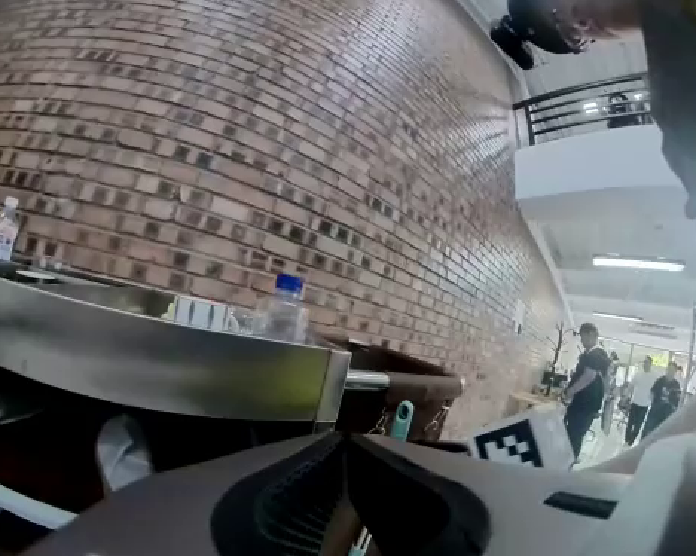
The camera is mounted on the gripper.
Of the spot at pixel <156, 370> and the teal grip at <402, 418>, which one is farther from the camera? The teal grip at <402, 418> is the more distant one.
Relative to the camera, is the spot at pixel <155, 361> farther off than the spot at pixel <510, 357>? no
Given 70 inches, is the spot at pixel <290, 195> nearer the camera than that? yes
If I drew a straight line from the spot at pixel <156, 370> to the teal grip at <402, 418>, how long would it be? Approximately 11.4 inches.
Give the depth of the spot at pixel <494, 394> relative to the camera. 59.9 inches.
